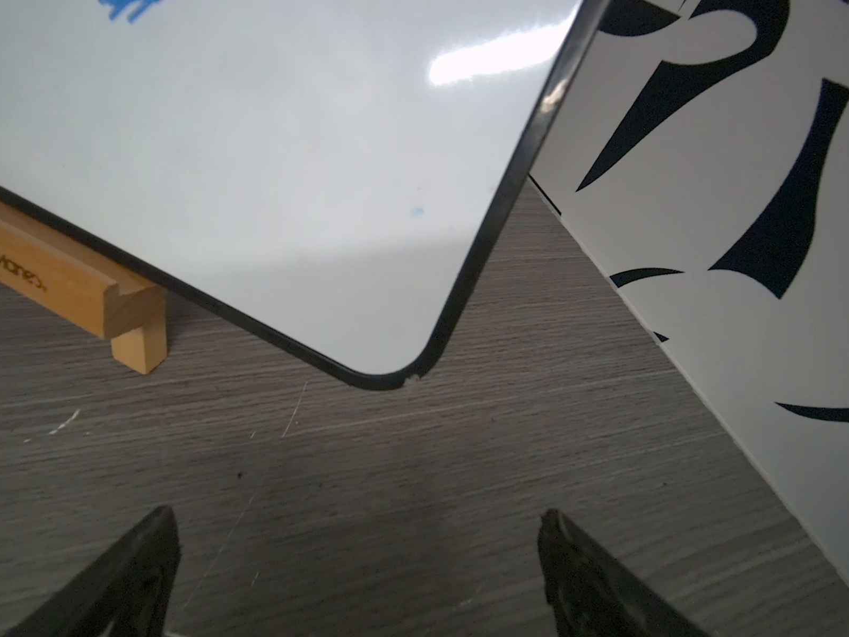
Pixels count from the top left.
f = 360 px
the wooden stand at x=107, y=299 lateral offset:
9.6 cm left
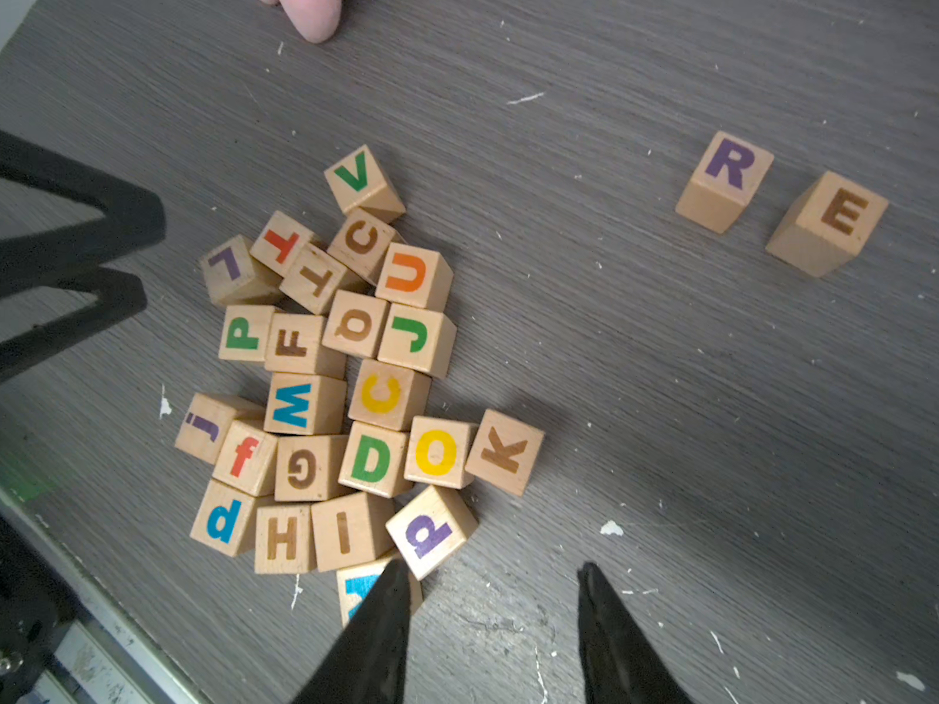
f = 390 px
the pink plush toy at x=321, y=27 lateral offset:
12.8 cm left
